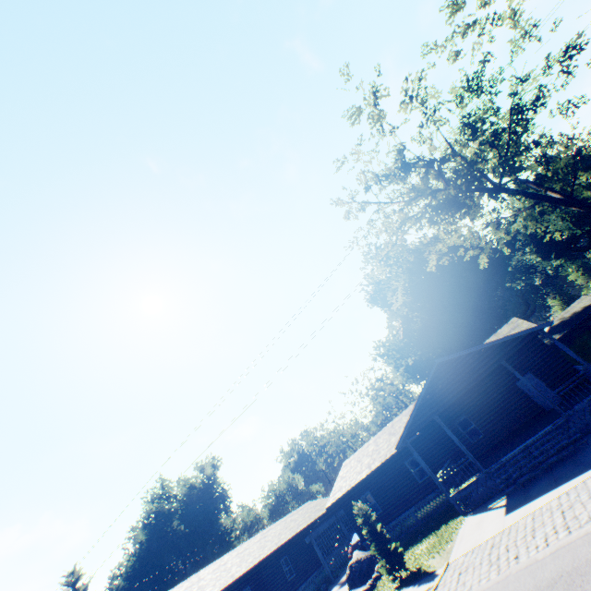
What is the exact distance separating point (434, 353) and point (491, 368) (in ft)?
90.0

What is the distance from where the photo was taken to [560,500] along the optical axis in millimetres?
10344

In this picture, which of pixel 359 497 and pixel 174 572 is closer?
pixel 359 497

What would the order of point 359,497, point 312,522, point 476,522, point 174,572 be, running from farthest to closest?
point 174,572
point 312,522
point 359,497
point 476,522

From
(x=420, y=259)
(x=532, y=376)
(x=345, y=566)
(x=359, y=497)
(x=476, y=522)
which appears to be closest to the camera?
(x=476, y=522)

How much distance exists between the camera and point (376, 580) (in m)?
16.7

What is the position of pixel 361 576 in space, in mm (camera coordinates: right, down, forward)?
(4130, 17589, 18484)

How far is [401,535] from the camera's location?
72.8ft

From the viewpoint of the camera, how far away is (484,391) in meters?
20.8

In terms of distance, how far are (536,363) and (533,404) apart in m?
2.63

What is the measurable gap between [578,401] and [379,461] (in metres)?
13.5

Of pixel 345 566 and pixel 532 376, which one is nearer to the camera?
pixel 532 376

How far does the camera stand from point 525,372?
1967cm

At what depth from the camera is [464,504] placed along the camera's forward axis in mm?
17938

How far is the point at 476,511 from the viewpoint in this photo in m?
15.6

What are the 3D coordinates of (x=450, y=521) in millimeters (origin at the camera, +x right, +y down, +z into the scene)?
(8988, 13120, 17172)

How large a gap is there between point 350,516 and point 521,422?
606 inches

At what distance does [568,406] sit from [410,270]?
90.0ft

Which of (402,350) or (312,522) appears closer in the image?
(312,522)

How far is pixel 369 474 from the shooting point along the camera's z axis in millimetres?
23219

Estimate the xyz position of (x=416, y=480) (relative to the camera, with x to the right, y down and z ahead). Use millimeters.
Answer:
(9111, 13892, 22172)

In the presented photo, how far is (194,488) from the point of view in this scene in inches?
2990

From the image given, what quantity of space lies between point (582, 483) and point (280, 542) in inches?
1034
